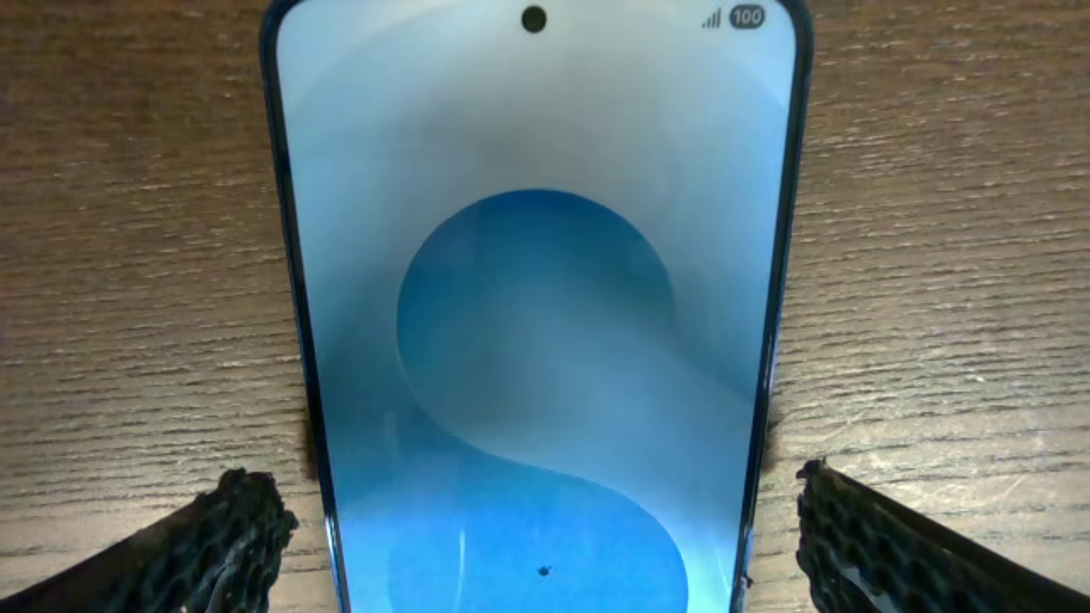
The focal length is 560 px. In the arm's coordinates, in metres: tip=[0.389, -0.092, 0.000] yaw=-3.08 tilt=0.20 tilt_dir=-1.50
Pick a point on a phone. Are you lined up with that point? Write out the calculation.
Phone: at (535, 150)
Where the gripper would land: (541, 493)
Error right in the picture ≈ -0.001 m
Error up in the picture ≈ 0.058 m
Picture right, in the arm's axes = (cos(yaw), sin(yaw)) = (cos(-3.08), sin(-3.08)) = (-0.998, -0.062)
Picture up, in the arm's axes = (-sin(yaw), cos(yaw)) = (0.062, -0.998)
Move = error right * picture right + error up * picture up = -0.001 * (-0.998, -0.062) + 0.058 * (0.062, -0.998) = (0.005, -0.058) m
Goal = tip + move = (0.389, -0.092) + (0.005, -0.058) = (0.394, -0.150) m
Distance to move = sqrt(0.005^2 + (-0.058)^2) = 0.058 m
Lined up (within 0.02 m)? 0.058 >= 0.02, so no
